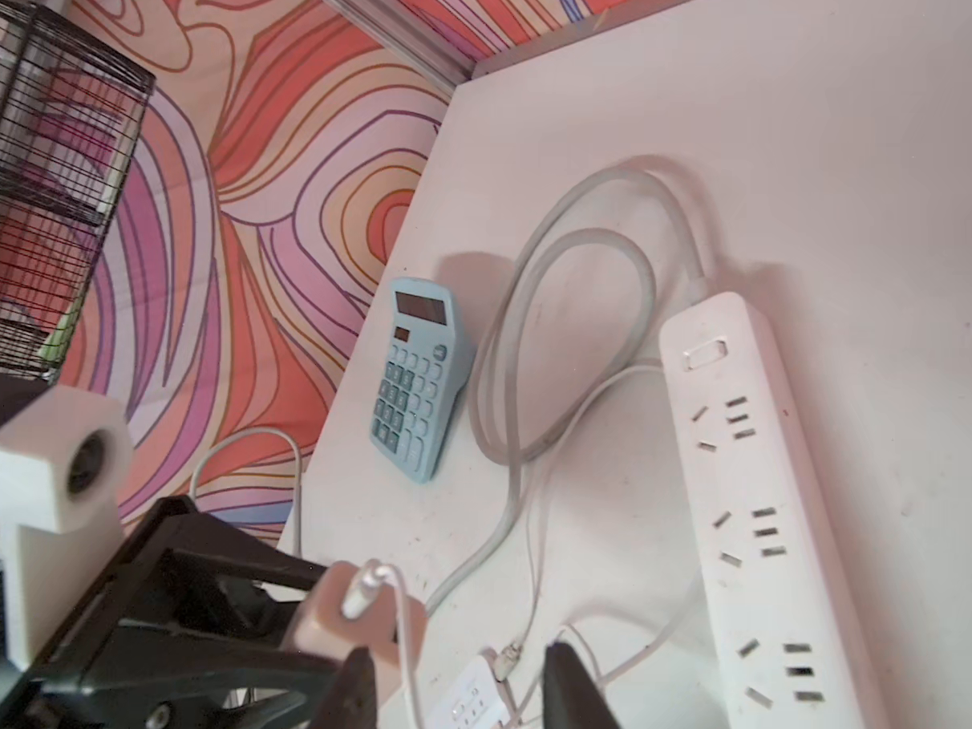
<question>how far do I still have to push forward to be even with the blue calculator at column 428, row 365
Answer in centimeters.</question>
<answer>32.8 centimeters</answer>
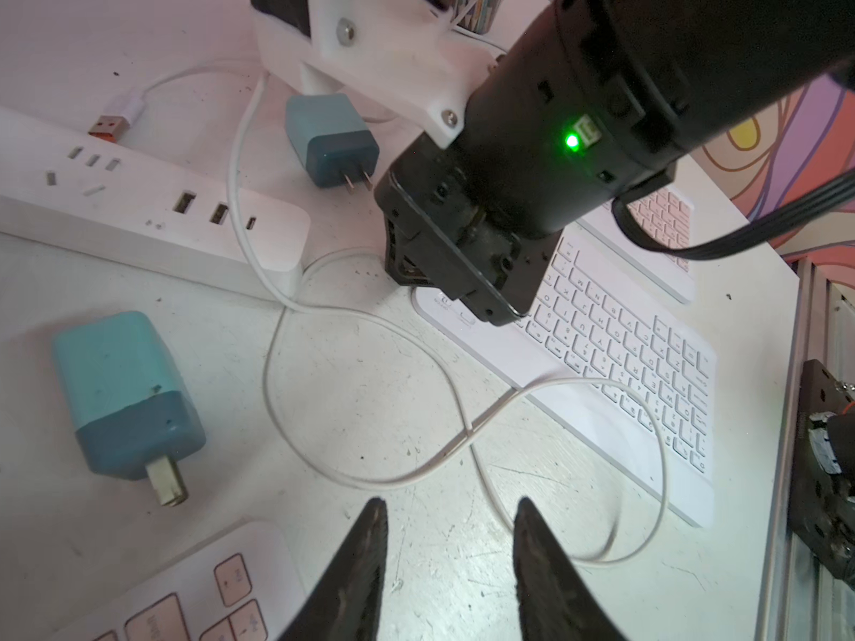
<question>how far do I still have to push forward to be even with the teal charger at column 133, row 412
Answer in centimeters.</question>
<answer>2.5 centimeters</answer>
